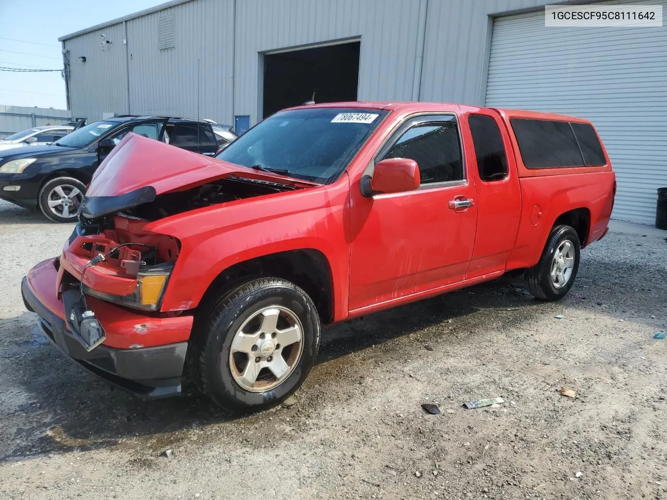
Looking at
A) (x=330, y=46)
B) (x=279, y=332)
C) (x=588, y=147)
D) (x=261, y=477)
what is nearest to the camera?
(x=261, y=477)

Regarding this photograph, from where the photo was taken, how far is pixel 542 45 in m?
10.9

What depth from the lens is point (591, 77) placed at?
10.5 metres

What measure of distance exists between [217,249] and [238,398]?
855 millimetres

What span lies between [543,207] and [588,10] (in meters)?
7.88

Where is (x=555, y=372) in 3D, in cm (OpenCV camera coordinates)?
(161, 89, 365)

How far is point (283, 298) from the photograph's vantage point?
2.87 metres

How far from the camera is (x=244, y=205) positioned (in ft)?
8.96

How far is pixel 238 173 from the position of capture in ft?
8.98

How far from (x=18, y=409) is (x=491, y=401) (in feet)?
9.30

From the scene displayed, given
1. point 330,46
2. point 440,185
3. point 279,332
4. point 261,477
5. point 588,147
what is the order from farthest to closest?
point 330,46
point 588,147
point 440,185
point 279,332
point 261,477

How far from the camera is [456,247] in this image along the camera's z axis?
3807mm

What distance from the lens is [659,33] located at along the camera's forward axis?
9.52m

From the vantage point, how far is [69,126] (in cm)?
1884

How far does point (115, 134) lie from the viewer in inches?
329

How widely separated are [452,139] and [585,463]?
2.34m

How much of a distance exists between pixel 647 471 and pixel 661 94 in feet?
31.0

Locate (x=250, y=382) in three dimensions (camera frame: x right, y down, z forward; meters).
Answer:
(-0.47, 0.75, 2.85)

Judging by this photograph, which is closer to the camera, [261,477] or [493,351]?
[261,477]

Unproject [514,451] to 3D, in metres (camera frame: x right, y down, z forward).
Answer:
(0.96, 1.07, 2.69)

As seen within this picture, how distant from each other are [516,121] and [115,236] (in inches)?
137

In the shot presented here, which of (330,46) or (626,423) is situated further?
(330,46)

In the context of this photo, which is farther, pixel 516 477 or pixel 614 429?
pixel 614 429
